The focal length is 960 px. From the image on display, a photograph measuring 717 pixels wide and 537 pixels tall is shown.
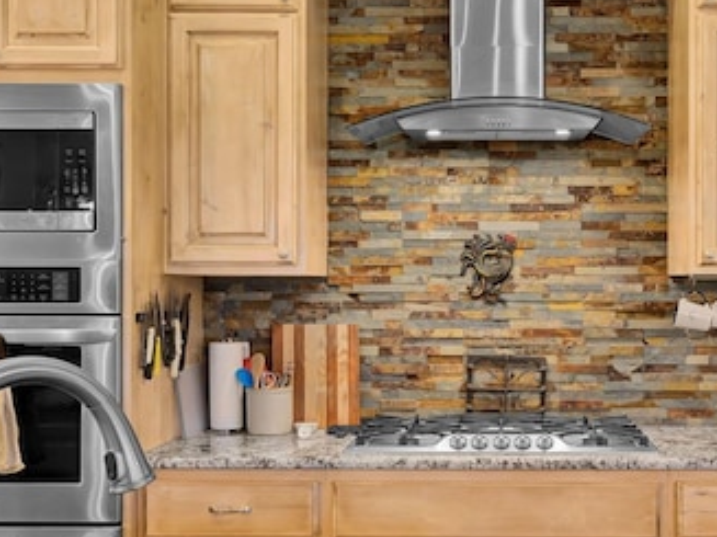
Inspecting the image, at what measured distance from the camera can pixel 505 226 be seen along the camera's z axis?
3412 mm

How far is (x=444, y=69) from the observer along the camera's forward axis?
3.46 metres

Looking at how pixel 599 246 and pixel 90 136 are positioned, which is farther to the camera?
pixel 599 246

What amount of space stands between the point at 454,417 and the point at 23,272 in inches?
58.5

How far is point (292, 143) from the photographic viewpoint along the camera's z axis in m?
3.05

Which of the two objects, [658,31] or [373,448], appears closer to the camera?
[373,448]

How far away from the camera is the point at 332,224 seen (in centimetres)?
346

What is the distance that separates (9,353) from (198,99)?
96cm

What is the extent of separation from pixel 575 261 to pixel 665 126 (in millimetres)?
573

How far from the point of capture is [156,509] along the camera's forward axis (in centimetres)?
275

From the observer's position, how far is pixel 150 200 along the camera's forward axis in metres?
2.94

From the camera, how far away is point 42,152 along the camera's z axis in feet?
9.22

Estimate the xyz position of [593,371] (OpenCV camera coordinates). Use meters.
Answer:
(0.83, 0.37, 3.36)

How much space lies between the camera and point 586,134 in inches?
127

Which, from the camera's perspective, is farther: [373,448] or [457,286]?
[457,286]

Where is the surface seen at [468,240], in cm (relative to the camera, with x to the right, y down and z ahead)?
(39, -10, 342)

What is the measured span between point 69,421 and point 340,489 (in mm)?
789

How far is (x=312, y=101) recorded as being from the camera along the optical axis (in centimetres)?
319

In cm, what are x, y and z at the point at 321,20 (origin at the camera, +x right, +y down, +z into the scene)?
(-12, -85, 337)

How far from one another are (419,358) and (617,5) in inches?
56.2

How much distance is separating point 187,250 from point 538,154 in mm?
1270
